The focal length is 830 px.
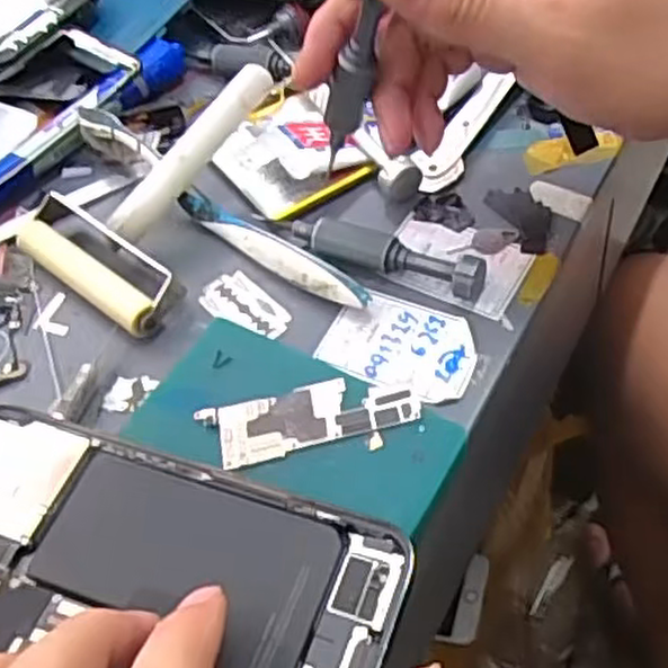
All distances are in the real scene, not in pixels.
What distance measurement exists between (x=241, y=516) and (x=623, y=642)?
79.8 cm

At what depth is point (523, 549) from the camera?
3.175 feet

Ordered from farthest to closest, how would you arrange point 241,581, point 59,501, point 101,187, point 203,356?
point 101,187 > point 203,356 > point 59,501 > point 241,581

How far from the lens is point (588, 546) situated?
3.189ft

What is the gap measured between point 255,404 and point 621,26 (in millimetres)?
175

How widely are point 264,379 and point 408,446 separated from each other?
0.058 metres

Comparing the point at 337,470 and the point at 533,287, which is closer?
the point at 337,470

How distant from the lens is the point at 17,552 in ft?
0.872

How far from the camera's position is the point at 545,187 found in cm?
35.6

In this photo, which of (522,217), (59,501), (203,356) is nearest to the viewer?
(59,501)

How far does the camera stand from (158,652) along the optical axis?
200 millimetres

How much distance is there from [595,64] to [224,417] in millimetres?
171

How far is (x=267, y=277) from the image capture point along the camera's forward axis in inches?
13.69

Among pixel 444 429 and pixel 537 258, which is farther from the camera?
pixel 537 258

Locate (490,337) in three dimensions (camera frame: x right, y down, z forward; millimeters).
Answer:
(60, 1, 316)

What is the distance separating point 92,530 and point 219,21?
0.985 ft

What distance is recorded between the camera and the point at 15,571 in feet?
0.860

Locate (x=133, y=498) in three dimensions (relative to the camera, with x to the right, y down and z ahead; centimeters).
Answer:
(-6.2, 5.1, 27.0)

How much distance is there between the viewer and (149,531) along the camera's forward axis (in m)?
0.263

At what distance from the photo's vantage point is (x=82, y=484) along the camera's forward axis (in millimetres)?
276

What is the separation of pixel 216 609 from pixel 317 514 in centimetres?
4.6

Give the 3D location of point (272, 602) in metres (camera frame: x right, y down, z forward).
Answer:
(-0.017, 0.075, 0.245)
